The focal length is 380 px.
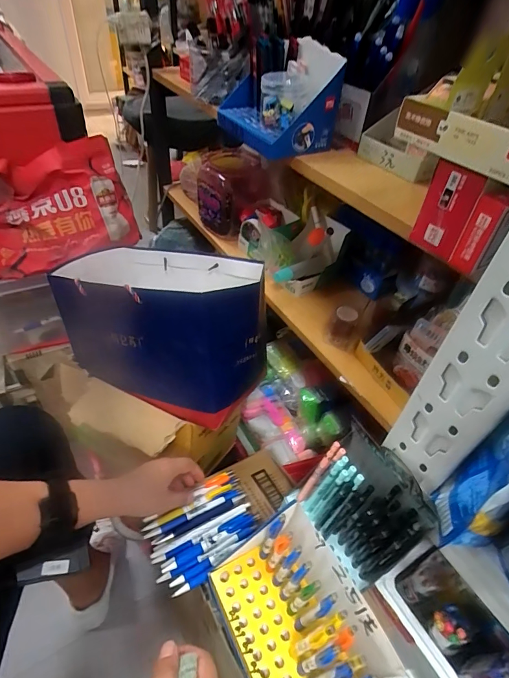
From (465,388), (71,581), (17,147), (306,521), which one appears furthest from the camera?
(71,581)

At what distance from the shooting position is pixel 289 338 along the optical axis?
940 millimetres

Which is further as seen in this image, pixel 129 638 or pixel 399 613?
pixel 129 638

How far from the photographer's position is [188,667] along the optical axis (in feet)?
1.117

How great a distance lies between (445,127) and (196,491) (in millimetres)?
520

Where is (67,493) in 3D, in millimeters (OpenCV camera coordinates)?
(-200, 165, 407)

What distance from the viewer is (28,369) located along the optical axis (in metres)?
0.816

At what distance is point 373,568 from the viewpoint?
1.533ft

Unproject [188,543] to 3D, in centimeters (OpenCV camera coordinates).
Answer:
(-8.6, 26.9, 50.2)

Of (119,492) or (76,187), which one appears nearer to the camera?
(119,492)

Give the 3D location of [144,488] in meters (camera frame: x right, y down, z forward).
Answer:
(-0.135, 0.182, 0.466)

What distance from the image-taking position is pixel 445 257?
0.371 m

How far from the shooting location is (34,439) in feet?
1.867

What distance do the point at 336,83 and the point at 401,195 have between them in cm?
16.8

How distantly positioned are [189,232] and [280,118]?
531mm

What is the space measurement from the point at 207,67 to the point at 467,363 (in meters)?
0.636

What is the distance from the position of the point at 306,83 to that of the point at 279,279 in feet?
1.016

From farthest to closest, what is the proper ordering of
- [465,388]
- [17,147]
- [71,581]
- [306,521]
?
[71,581]
[17,147]
[306,521]
[465,388]

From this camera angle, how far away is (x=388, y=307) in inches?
25.31

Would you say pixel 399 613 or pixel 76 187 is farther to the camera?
pixel 76 187

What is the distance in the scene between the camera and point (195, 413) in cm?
55.8

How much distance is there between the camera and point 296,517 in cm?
43.0

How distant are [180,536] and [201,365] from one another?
0.745ft
